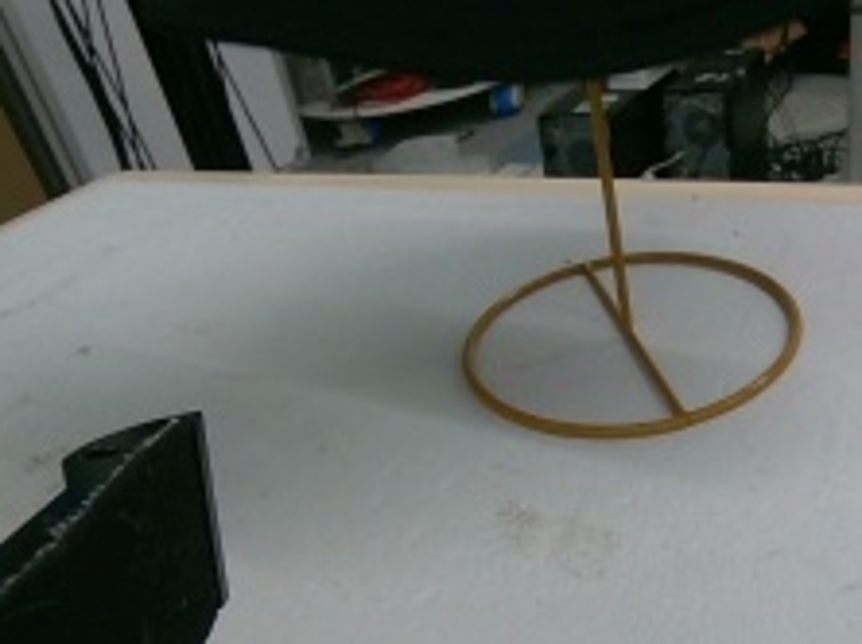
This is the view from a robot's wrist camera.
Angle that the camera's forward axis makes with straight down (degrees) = 63
